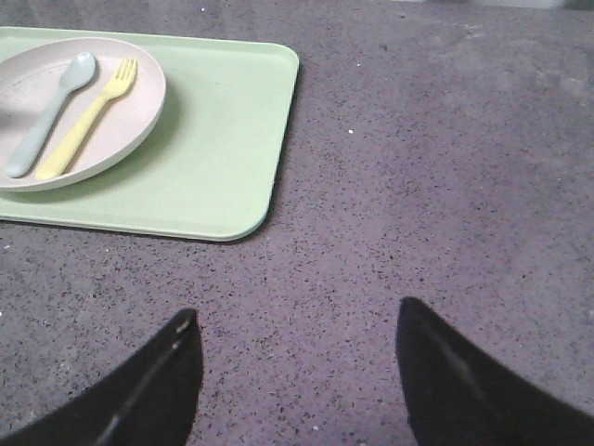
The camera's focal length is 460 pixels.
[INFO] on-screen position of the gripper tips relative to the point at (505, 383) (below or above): above
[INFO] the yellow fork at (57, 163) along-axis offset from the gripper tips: 29.4 centimetres
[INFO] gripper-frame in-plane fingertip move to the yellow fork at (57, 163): left by 21.3 centimetres, then down by 3.1 centimetres
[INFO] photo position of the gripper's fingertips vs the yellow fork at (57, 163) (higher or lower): lower
